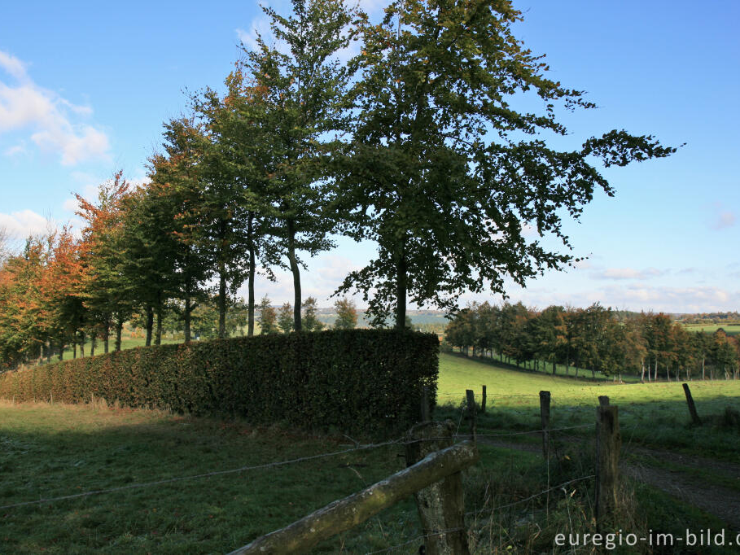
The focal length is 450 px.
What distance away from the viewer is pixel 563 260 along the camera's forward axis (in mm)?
12431

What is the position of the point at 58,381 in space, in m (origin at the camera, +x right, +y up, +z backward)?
(-21.08, -7.01, -29.29)

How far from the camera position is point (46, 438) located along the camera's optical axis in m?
13.6

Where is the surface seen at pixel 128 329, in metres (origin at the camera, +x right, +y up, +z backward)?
(-22.71, -4.93, -40.94)

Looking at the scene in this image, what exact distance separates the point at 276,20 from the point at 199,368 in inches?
569

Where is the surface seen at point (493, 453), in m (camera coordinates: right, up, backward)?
(2.91, -4.16, -10.63)

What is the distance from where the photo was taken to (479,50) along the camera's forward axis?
11.9 meters

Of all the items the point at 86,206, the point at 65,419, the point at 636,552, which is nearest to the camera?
the point at 636,552

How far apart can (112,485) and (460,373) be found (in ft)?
157

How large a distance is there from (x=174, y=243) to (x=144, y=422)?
903cm

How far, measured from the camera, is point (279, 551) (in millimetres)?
1959

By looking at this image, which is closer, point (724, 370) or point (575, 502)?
point (575, 502)

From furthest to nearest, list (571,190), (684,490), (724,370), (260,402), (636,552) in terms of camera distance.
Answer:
(724,370) > (260,402) > (571,190) > (684,490) > (636,552)

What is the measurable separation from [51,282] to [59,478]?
24.0m

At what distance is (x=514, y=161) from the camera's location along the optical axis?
1174 cm

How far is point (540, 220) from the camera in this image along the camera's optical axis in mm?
12399

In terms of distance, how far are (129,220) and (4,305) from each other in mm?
25441

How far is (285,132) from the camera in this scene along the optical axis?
1695 centimetres

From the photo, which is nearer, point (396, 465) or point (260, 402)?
point (396, 465)

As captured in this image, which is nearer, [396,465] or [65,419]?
[396,465]

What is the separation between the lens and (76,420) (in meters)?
18.9

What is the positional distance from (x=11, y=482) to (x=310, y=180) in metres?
9.82

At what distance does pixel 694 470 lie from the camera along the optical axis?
8.96 m
